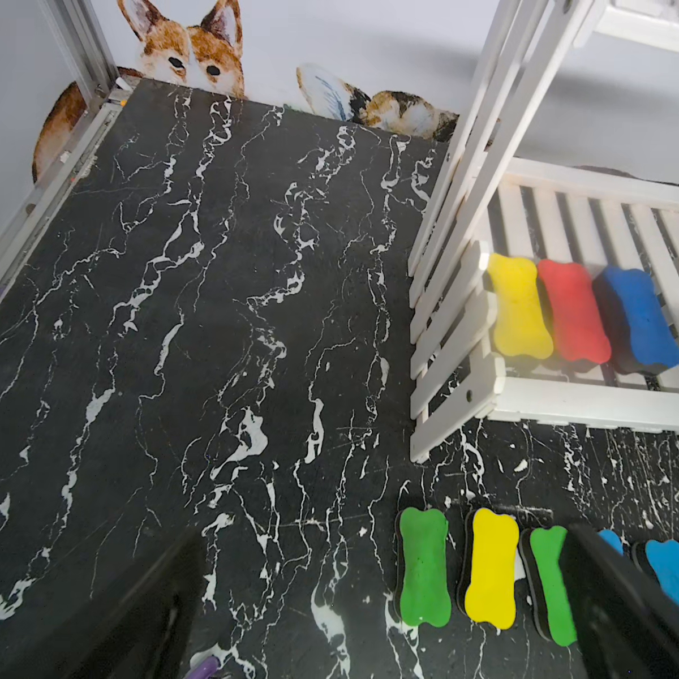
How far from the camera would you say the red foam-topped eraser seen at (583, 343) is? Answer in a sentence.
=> The estimated depth of the red foam-topped eraser seen at (583, 343) from the camera is 22.9 centimetres.
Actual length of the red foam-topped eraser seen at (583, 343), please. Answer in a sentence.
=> The real-world length of the red foam-topped eraser seen at (583, 343) comes to approximately 6.6 centimetres.
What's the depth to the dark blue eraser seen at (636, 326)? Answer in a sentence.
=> The camera sees the dark blue eraser seen at (636, 326) at a depth of 23.9 centimetres.
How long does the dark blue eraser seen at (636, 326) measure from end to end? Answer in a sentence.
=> The estimated length of the dark blue eraser seen at (636, 326) is 7.5 centimetres.
